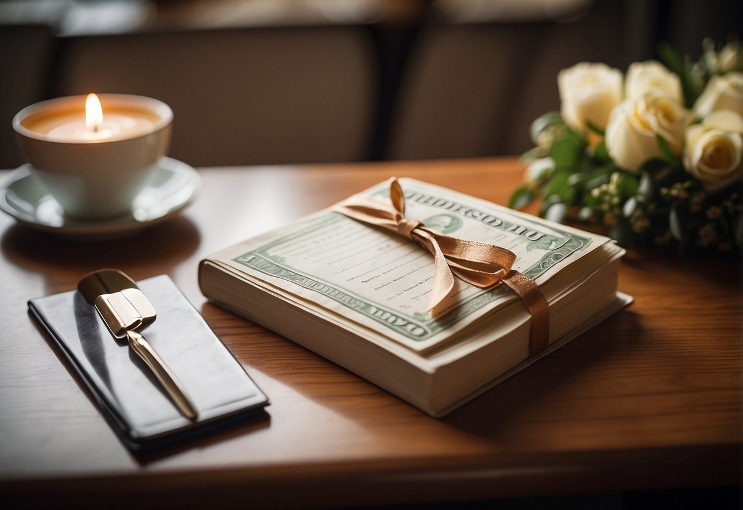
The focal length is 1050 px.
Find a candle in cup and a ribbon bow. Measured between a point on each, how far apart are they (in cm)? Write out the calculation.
Candle in cup: at (94, 150), depth ~ 68.8 cm
Ribbon bow: at (454, 258), depth ~ 60.8 cm
Difference in the image plane ~ 24.1 cm
Depth difference = 68.8 - 60.8 = 8.0 cm
Distance = sqrt(difference in the image plane**2 + depth difference**2) = sqrt(24.1**2 + 8.0**2) = 25.4 cm
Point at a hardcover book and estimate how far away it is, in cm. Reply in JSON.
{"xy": [404, 289], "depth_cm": 58.8}
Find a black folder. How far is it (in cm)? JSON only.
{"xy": [135, 377], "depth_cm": 54.9}
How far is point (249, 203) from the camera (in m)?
0.81
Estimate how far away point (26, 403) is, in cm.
55.2
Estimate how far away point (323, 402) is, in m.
0.55
